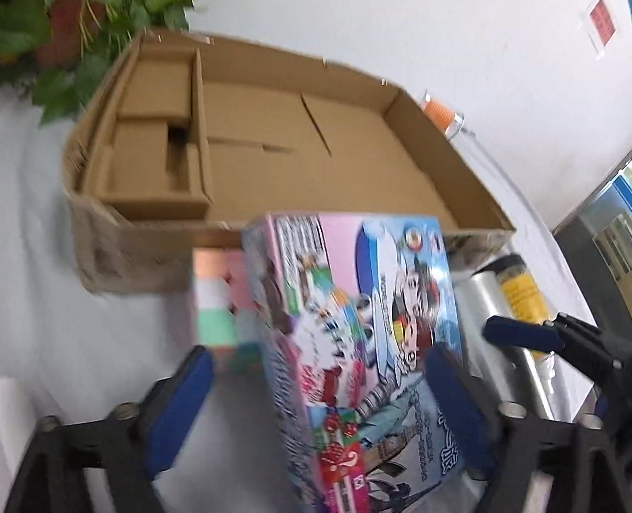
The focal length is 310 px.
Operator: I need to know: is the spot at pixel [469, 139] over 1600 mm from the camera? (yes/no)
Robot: no
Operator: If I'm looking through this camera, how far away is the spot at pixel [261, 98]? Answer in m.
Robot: 0.403 m
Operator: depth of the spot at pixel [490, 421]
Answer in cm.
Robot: 6.3 cm
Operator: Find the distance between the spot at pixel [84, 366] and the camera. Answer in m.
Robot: 0.147 m
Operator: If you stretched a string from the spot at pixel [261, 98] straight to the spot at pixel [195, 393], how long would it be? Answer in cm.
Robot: 41.8 cm
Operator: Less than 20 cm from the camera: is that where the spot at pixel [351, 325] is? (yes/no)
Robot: yes
